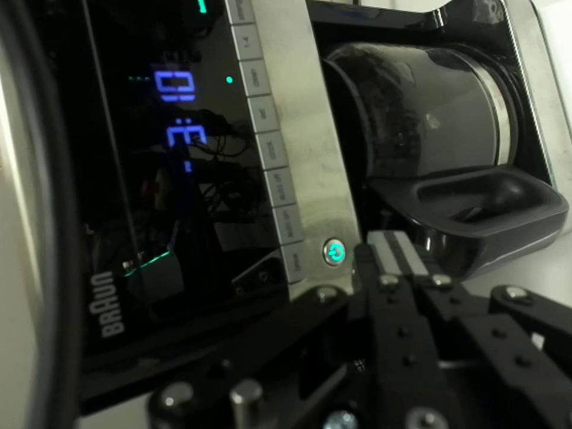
Q1. Camera-to-spot at pixel (9, 78) range? No need to be exact. Spell it out.
A1. Fourteen centimetres

Q2. How far away from the viewer does the spot at pixel (152, 43) sit? No need to be exact. Spell it out.
A2. Seventeen centimetres

Q3. The round power button at (335, 252) is how far from the camera? No need to be exact. Spell it out.
A3. Twenty centimetres

Q4. Where along the depth axis is the spot at pixel (255, 134), counting from the camera? No need to be exact. Spell it out.
A4. Nineteen centimetres

Q5. the spot at pixel (456, 92) vs the spot at pixel (286, 154), which is further away
A5. The spot at pixel (456, 92)

Q6. Range to the spot at pixel (302, 121)? No need to be exact. Spell it out.
A6. Twenty centimetres

